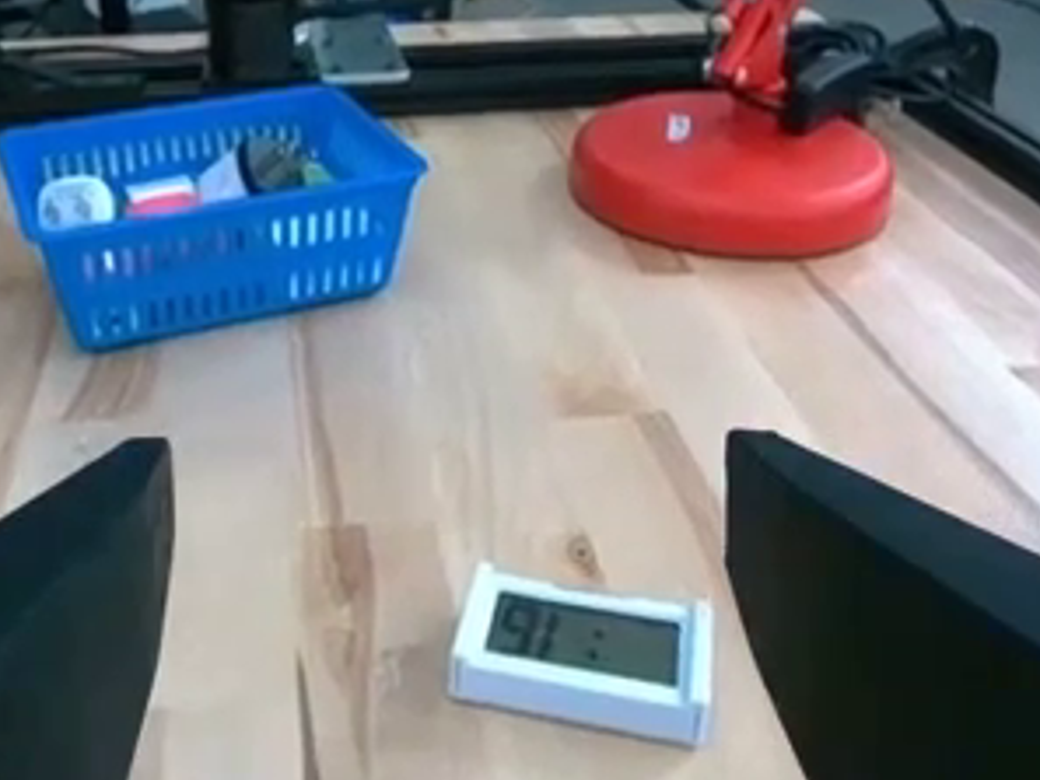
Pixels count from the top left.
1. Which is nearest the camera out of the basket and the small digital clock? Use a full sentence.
Measured from the camera, the closer of the basket and the small digital clock is the small digital clock.
